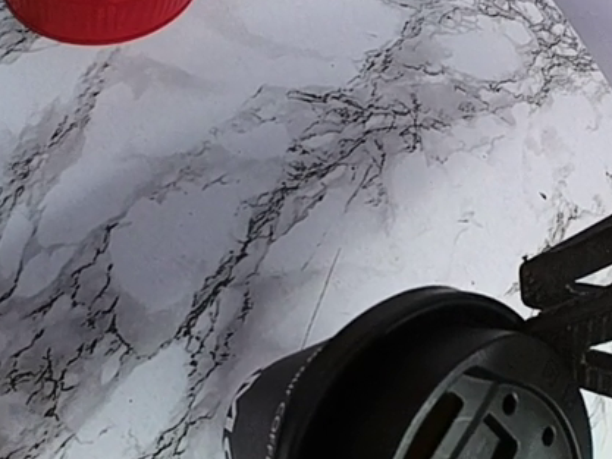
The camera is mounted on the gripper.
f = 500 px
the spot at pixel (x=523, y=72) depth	32.3 cm.
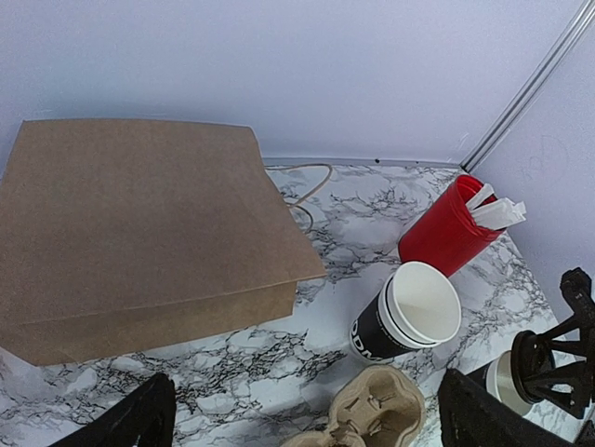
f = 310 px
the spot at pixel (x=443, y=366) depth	39.5 cm.
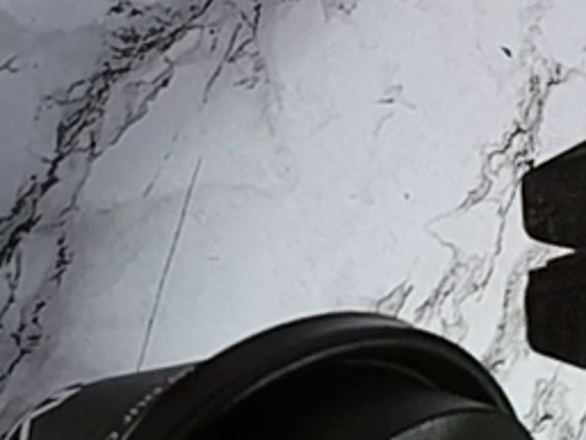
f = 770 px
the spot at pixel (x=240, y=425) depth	9.5 cm.
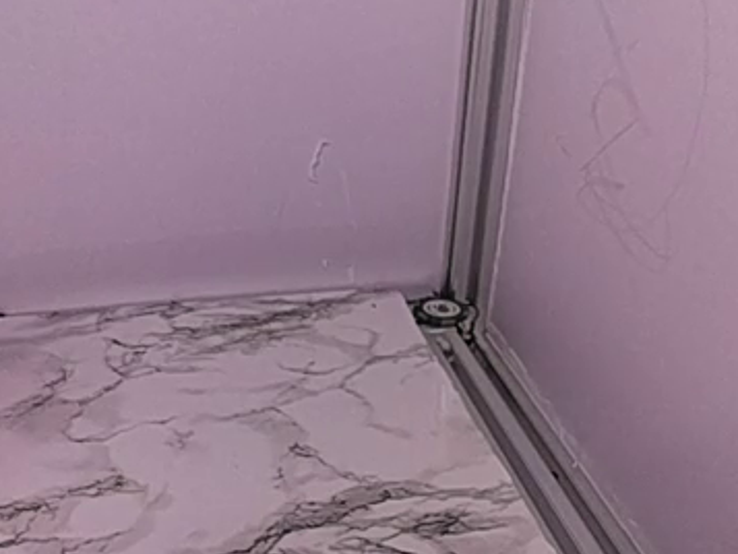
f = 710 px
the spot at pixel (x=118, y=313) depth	45.1 cm.
